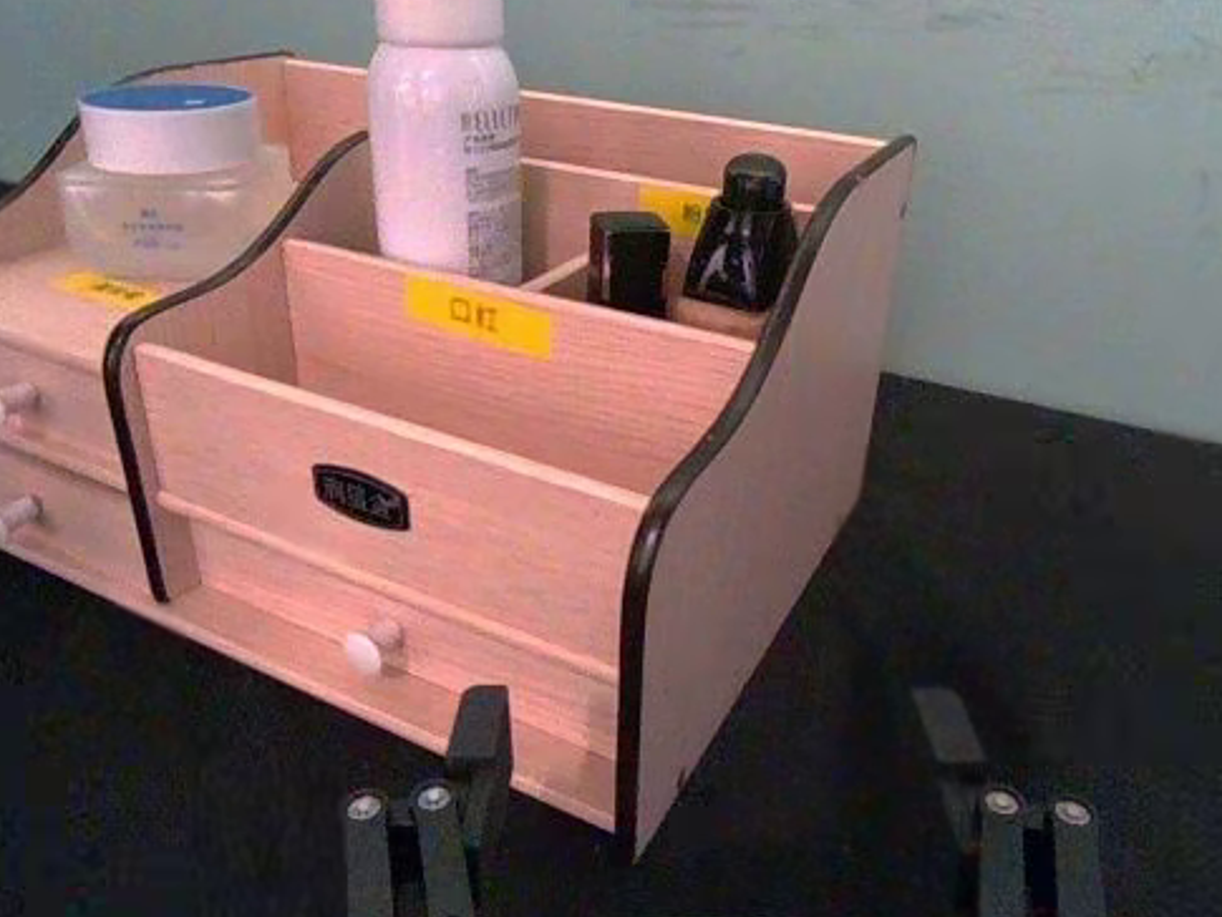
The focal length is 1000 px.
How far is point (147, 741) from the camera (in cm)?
26.3
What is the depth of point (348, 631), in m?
0.283
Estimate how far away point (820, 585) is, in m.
0.338
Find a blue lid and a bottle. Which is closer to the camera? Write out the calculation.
Blue lid: pixel (152, 99), depth ≈ 31.1 cm
Bottle: pixel (444, 89), depth ≈ 27.3 cm
Comparison: 27.3 < 31.1
Answer: bottle
